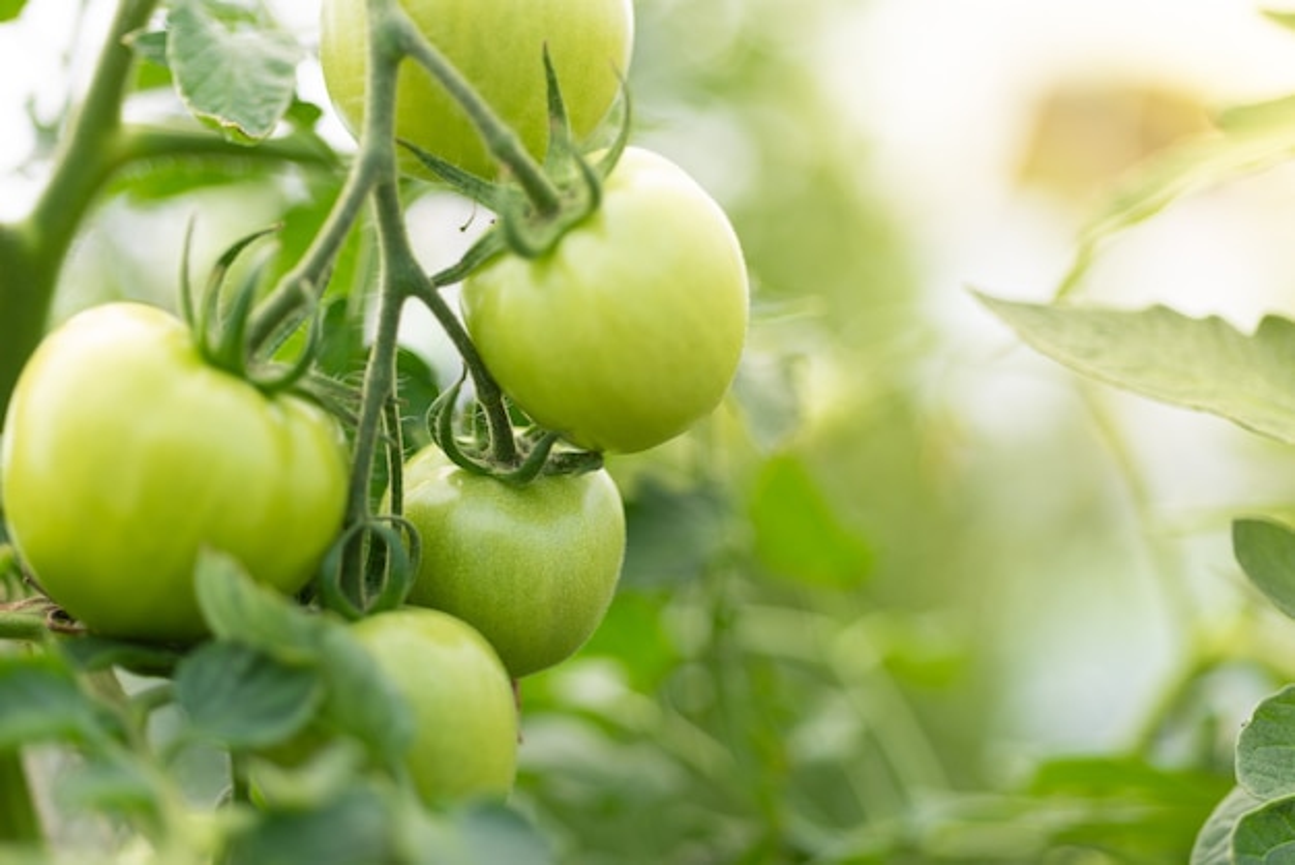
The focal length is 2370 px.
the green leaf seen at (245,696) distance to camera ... 47 cm.
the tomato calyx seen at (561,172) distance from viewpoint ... 55 cm.
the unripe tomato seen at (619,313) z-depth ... 52 cm.
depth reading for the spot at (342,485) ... 52 cm.
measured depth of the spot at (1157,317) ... 63 cm.
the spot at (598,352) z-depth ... 52 cm.
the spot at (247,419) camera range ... 50 cm.
